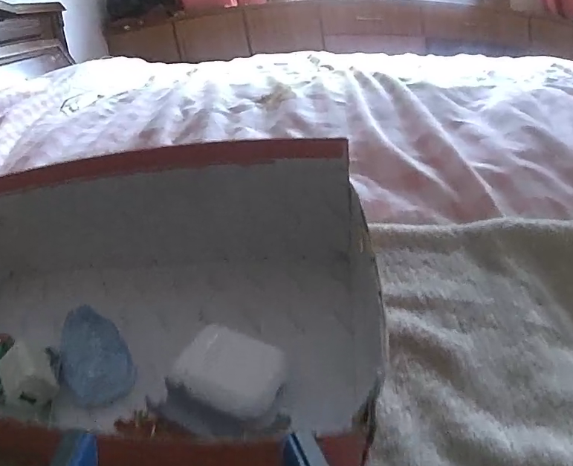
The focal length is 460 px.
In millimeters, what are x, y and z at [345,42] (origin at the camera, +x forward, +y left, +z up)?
(2212, -344, 988)

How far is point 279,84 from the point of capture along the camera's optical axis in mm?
588

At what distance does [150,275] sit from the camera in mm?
308

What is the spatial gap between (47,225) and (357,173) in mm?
266

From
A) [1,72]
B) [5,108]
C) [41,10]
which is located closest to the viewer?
[5,108]

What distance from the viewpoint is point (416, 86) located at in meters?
0.553

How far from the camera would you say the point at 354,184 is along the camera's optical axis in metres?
0.390

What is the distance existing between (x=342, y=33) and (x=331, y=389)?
2.287m

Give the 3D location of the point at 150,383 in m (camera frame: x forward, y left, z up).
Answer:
(0.228, 0.073, -0.081)

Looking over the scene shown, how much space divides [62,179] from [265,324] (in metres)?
0.166

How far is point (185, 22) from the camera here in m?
2.237

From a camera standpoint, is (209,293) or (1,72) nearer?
(209,293)

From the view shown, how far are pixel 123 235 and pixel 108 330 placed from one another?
0.081 meters

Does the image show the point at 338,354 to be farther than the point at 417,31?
No

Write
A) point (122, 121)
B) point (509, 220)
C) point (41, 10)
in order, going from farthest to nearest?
point (41, 10) > point (122, 121) > point (509, 220)

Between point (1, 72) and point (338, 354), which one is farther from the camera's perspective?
point (1, 72)

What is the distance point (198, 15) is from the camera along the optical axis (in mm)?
2219

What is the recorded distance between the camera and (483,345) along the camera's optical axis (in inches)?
9.45

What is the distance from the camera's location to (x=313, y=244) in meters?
0.298

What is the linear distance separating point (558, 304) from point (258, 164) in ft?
0.705

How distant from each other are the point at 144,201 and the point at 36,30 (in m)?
1.849

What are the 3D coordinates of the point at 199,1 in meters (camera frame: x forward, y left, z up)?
(2.294, 0.405, 1.315)

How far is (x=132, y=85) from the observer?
1.097 metres
